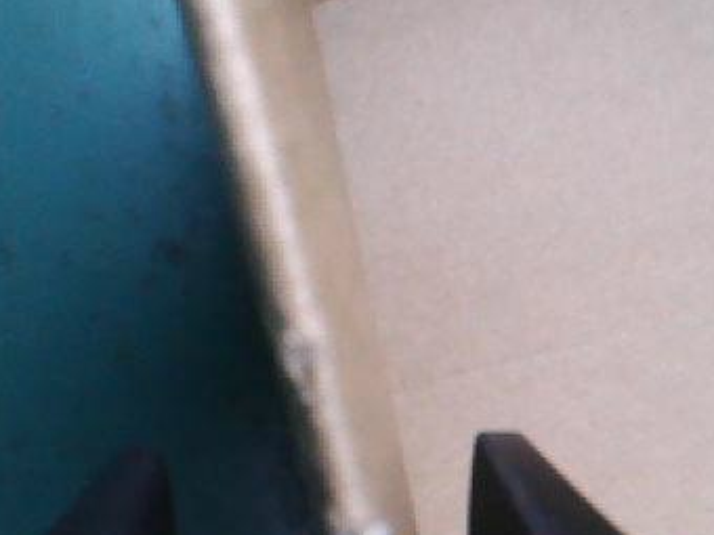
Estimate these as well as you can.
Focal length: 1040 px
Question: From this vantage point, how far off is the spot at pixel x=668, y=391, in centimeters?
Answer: 19.0 centimeters.

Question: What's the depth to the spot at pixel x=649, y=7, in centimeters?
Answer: Close to 17.9 centimeters.

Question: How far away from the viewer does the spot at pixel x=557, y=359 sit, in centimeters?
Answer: About 18.8 centimeters.

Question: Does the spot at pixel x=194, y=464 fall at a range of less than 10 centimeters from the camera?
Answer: Nope.

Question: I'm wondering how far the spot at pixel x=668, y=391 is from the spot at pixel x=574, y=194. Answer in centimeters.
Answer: Around 4.0 centimeters.

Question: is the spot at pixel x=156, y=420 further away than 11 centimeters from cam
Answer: Yep.

